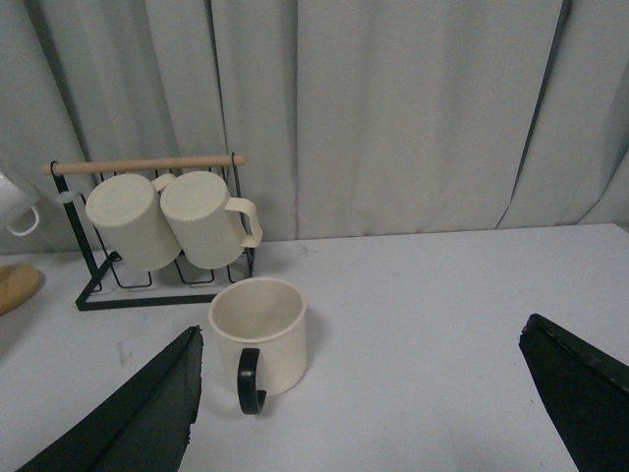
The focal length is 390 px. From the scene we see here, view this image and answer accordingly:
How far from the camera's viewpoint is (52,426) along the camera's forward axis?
36.0 centimetres

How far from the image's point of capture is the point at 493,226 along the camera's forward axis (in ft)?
2.139

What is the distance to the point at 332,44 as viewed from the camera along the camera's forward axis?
456 mm

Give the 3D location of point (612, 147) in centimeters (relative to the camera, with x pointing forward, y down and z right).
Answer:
(57.3, -13.9, 44.1)

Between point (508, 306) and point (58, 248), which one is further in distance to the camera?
point (58, 248)

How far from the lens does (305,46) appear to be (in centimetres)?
45.3

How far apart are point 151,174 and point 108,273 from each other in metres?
0.166

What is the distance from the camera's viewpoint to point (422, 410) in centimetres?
36.5

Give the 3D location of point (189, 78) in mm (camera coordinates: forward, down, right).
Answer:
(464, -194, -150)

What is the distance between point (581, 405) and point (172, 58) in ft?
1.627

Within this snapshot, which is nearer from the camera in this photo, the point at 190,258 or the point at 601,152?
the point at 190,258

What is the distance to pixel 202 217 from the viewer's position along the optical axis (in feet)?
1.346

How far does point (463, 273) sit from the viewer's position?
552 millimetres

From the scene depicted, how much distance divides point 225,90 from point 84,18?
0.165m

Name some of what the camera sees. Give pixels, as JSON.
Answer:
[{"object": "cup", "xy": [260, 334]}]

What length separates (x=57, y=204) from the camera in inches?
22.19

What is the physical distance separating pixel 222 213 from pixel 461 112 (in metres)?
0.344

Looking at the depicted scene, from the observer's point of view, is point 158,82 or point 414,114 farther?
point 414,114
